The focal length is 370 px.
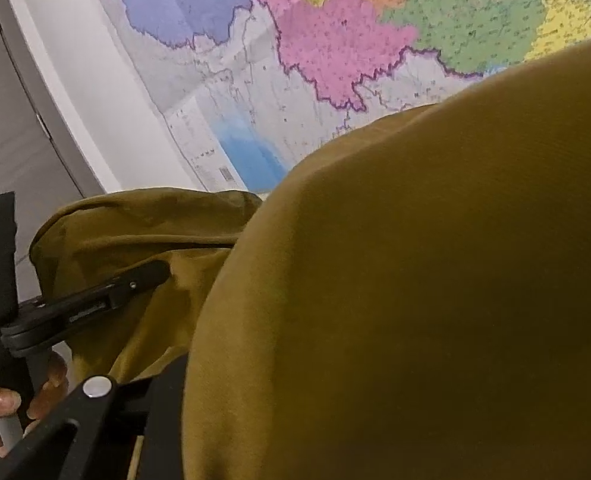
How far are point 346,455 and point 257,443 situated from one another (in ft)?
0.052

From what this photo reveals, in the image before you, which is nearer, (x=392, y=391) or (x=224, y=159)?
(x=392, y=391)

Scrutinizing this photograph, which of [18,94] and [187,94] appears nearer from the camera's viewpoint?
[187,94]

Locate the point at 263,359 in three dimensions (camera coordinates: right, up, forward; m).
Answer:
(-0.006, -0.021, 0.063)

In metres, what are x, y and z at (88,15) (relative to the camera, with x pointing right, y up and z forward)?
(-0.397, 0.416, 0.519)

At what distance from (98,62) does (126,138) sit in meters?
0.198

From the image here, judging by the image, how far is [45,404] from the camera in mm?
165

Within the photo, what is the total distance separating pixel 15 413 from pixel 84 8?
69.7 cm

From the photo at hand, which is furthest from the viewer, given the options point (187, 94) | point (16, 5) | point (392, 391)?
point (16, 5)

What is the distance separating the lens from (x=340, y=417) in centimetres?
5.8

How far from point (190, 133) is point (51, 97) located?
0.838 meters

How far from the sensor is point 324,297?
0.204 feet

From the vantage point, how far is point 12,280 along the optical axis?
0.494 ft

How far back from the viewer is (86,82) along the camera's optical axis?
2.441ft

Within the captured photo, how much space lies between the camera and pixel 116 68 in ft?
1.876

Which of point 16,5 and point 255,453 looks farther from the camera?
point 16,5

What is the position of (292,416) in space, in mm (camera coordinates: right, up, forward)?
(0, -31, 59)

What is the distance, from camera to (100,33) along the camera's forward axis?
528 mm

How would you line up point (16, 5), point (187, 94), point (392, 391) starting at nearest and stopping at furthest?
point (392, 391)
point (187, 94)
point (16, 5)

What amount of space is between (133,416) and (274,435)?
0.112 feet

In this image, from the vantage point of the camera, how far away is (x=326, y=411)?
0.191 feet

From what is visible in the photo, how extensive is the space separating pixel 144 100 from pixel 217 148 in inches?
8.16

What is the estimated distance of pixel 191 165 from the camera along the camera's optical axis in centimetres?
60.5
